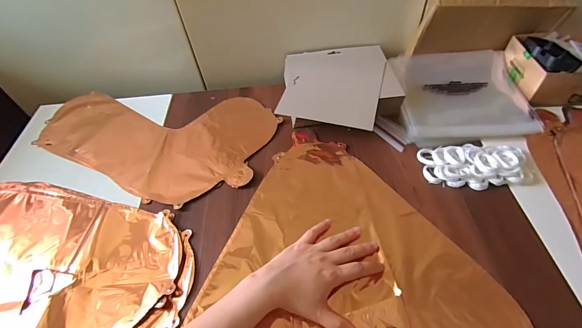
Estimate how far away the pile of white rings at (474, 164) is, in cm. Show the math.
Opposite edges: (422, 172), (530, 172)
True span ≈ 16.6 cm
Span in the image = 530 − 422 = 108 px
Focal length ≈ 310 px
Depth = focal length × true span / span in the image = 310 × 16.6 / 108 = 47.6 cm
